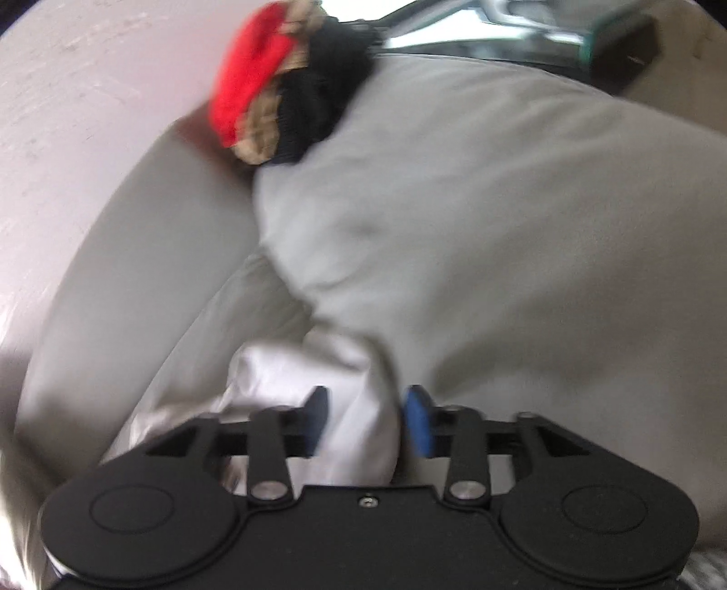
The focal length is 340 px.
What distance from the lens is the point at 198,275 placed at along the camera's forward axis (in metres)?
0.461

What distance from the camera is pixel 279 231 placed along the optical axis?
1.215 feet

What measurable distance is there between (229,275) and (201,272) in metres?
0.045

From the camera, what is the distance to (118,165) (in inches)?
17.28

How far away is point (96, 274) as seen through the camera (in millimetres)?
422

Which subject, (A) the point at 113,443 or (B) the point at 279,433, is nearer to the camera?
(B) the point at 279,433

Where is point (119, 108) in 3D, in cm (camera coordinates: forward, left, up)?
(37.9, 43.4, 36.6)

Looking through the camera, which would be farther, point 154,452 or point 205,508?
point 154,452

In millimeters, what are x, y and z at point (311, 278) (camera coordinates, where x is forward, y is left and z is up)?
(286, 49, 34)

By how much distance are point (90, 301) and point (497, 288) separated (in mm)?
608

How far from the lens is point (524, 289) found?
137 mm

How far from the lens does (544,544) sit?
0.039m

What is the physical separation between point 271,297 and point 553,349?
0.290m

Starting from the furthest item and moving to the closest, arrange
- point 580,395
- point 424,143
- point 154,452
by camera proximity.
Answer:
point 424,143 → point 580,395 → point 154,452

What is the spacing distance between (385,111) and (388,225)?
0.117 meters

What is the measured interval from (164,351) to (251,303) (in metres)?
0.250

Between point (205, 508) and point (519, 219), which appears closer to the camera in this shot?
point (205, 508)

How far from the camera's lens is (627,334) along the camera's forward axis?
101 mm

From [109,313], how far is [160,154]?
0.274 metres

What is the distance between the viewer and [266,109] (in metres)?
0.317

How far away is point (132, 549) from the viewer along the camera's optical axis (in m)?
0.034

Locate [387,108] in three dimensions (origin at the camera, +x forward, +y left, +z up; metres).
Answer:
(0.242, -0.016, 0.175)

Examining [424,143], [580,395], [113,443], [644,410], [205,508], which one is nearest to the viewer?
[205,508]
